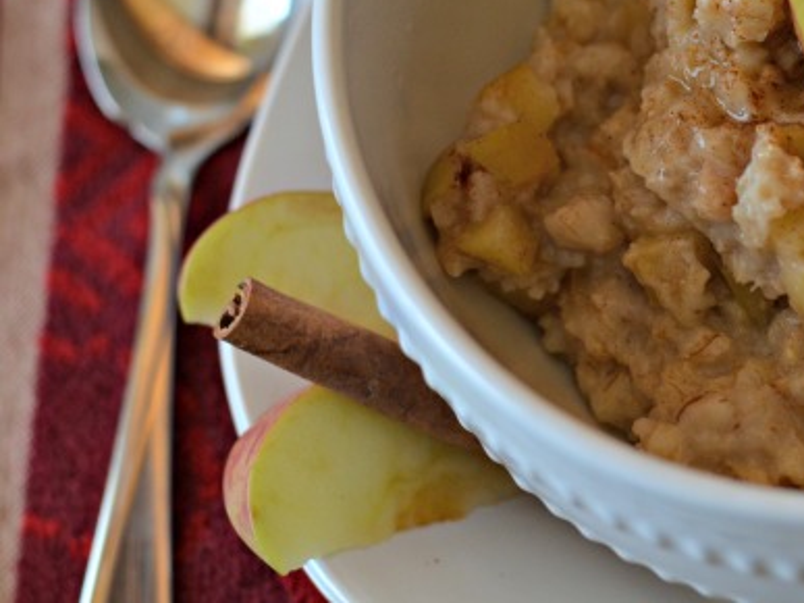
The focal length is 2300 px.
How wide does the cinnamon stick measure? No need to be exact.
Approximately 0.01 m.
